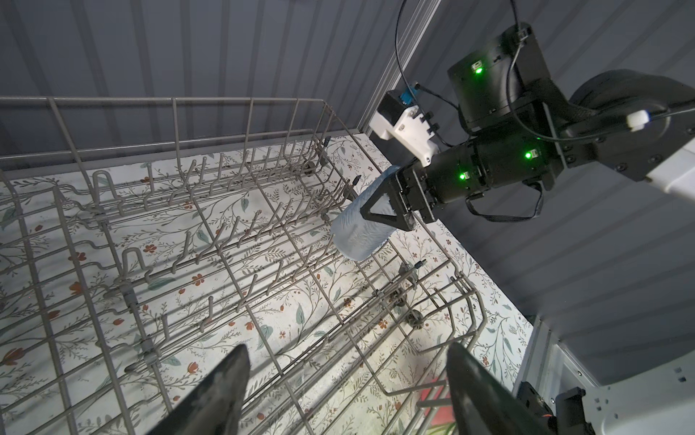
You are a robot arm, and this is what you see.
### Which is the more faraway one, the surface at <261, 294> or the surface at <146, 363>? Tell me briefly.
Farther: the surface at <261, 294>

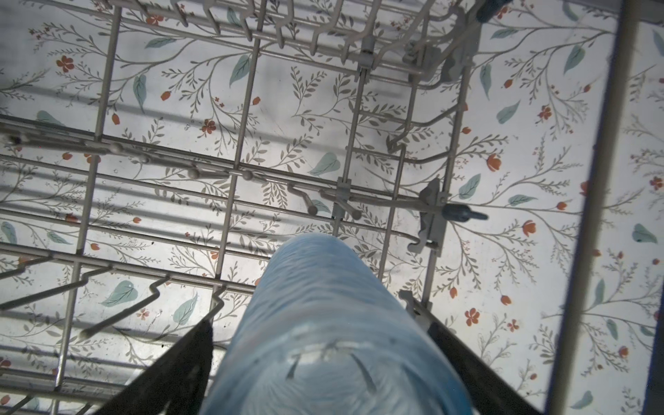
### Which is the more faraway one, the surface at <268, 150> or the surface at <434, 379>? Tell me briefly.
Farther: the surface at <268, 150>

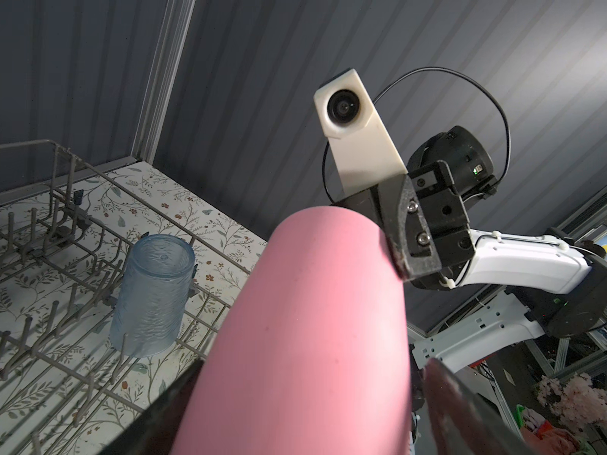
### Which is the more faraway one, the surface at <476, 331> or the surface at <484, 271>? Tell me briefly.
Farther: the surface at <476, 331>

